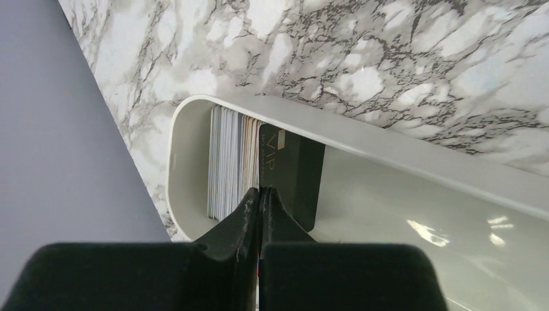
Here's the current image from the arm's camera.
### So how far away from us is point (423, 180) in this picture? Reply in plain English.
6.9 inches.

### What's the camera's distance to point (341, 210)? Reply in plain English.
Its depth is about 8.3 inches.

### Checking: how far is point (181, 46) from my camera right now? Reply in plain English.
Maybe 10.7 inches.

### Is point (426, 151) nearer to the point the photo was taken from than point (41, 151)?
yes

### I'm trying to tell which is farther from the camera, point (333, 37) or point (463, 153). Reply in plain English.
My answer is point (333, 37).

### what's the real distance point (41, 151) to point (426, 151)
Reply in plain English.
approx 15.9 inches

### Point (181, 46) to point (333, 37), how far? Reply in plain English.
About 6.1 inches.

